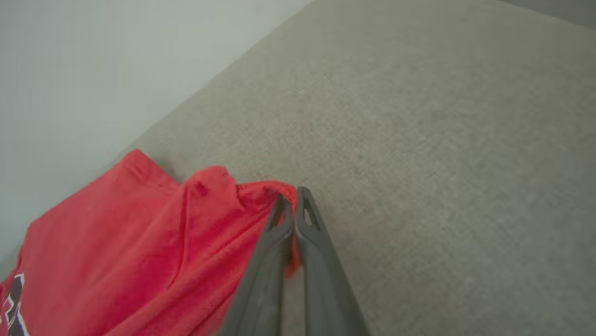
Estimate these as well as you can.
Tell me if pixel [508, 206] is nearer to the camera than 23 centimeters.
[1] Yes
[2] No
[1]

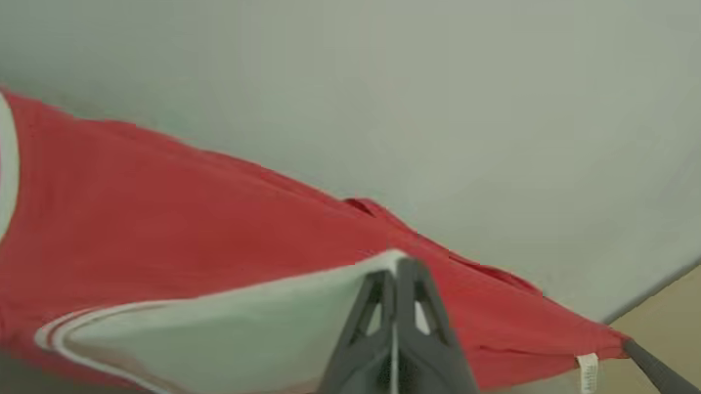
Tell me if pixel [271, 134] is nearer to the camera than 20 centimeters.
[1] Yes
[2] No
[2]

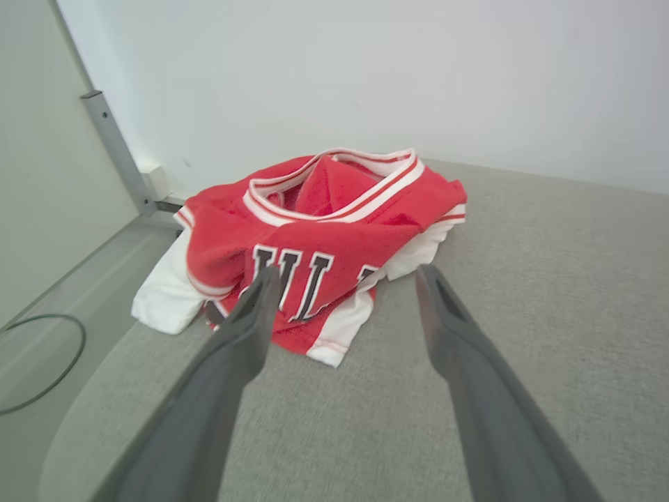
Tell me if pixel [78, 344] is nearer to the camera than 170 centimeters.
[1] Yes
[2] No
[1]

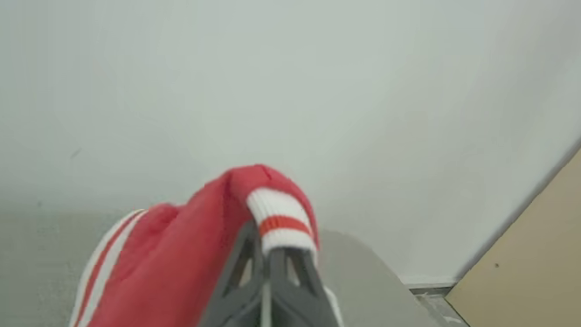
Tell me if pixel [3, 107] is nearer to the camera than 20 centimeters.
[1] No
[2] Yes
[1]

